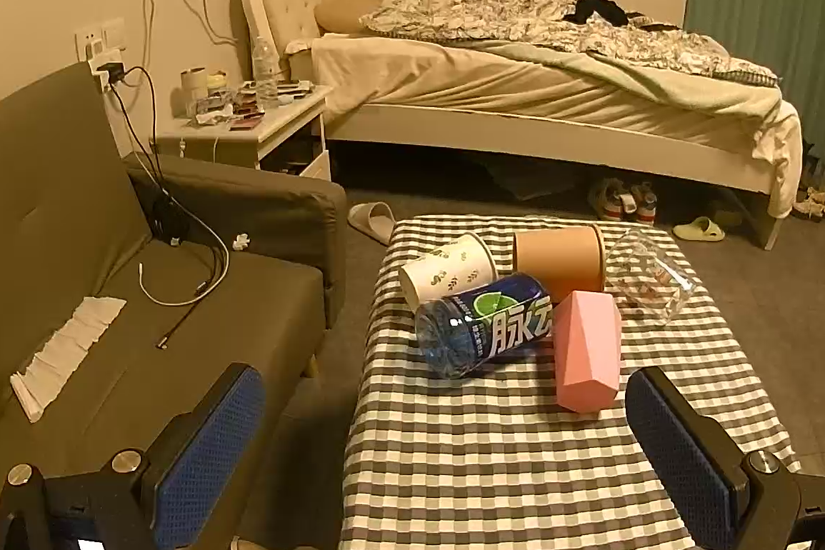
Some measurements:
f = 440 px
### Width of the blue-labelled plastic bottle please. Round it.
~6 cm

### From the camera's point of view, is the slipper at x=703, y=229 or the brown paper cup at x=565, y=258 farther away?
the slipper

### How big is the blue-labelled plastic bottle along its longest side? Round it.
~12 cm

